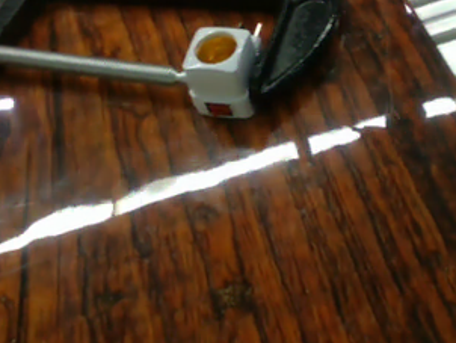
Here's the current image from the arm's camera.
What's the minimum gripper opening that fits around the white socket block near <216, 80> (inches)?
About 1.7 inches.
